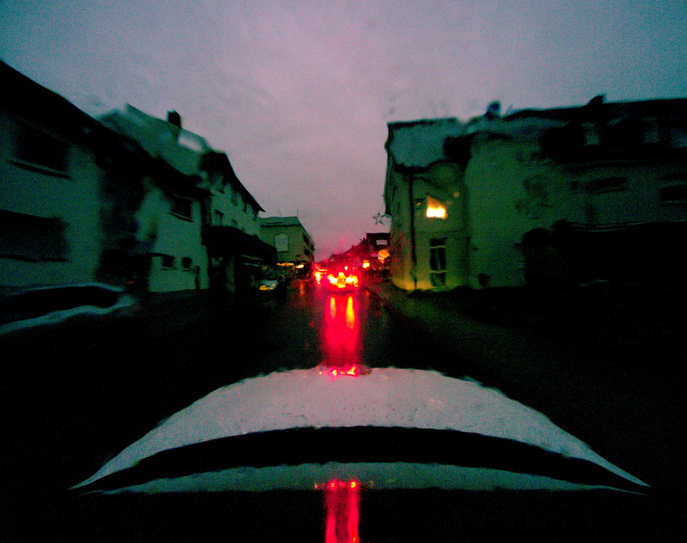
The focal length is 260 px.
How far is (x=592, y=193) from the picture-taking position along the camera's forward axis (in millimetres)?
13375

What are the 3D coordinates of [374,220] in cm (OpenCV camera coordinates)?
(246, -454, 2378)

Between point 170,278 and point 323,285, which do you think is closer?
point 170,278

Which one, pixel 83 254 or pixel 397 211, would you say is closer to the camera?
pixel 83 254

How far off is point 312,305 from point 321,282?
21.9 ft

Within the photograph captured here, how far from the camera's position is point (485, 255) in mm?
13044

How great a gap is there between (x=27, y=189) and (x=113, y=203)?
247 cm

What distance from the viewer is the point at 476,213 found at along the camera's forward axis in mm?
13033

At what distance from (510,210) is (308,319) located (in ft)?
38.5

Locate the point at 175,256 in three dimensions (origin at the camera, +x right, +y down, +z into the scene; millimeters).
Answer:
(-9759, -770, 14553)

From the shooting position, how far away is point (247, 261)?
22778 millimetres

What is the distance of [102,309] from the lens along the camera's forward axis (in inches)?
202

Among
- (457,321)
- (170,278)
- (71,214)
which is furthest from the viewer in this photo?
(170,278)

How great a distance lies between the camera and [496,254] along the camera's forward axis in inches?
514

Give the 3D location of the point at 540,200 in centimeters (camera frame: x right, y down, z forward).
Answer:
(1025, -365, 1371)

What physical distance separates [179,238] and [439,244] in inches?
586

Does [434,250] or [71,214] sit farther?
[434,250]

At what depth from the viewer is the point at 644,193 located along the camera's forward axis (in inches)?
511

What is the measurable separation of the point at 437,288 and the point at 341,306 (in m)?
6.66

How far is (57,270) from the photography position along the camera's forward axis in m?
8.61

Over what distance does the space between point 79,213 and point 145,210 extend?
130 inches

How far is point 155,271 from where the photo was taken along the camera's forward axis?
512 inches

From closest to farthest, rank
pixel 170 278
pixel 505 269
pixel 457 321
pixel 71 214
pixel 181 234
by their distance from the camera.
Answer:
1. pixel 457 321
2. pixel 71 214
3. pixel 505 269
4. pixel 170 278
5. pixel 181 234
